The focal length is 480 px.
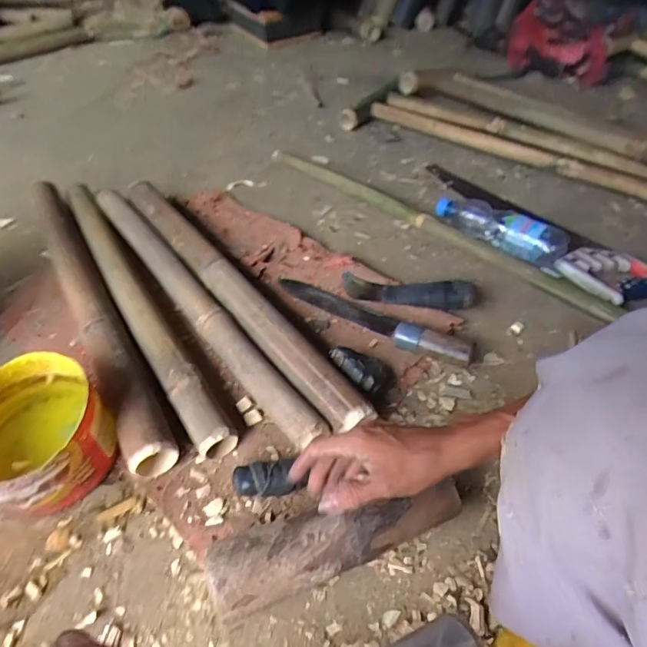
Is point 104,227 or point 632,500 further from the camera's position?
point 104,227

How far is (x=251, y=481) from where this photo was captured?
0.520m

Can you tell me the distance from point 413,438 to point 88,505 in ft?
1.249

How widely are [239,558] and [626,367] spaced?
15.09 inches

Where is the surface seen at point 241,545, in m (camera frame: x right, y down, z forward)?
(-0.076, 0.207, 0.448)

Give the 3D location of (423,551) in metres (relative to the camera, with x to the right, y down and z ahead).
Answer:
(0.106, 0.241, 0.508)

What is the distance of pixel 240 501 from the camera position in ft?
1.749

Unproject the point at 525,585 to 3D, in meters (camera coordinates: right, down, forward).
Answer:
(0.097, 0.125, 0.229)

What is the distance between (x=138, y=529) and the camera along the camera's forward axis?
520mm

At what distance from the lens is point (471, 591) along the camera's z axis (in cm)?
47.9

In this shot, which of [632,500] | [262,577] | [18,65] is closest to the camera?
[632,500]

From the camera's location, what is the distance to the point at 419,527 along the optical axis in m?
0.483

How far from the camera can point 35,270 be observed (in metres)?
0.775

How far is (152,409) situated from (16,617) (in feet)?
0.752

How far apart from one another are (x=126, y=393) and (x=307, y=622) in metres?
0.320

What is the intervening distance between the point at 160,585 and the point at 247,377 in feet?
0.789

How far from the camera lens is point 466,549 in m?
0.510

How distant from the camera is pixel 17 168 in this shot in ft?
3.413

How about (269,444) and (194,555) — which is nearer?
(194,555)

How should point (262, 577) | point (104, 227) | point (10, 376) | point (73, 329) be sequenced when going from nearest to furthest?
point (262, 577), point (10, 376), point (73, 329), point (104, 227)

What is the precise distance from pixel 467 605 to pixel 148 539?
0.334 meters

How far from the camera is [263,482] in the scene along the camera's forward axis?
516 millimetres

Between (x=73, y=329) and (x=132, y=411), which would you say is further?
(x=73, y=329)
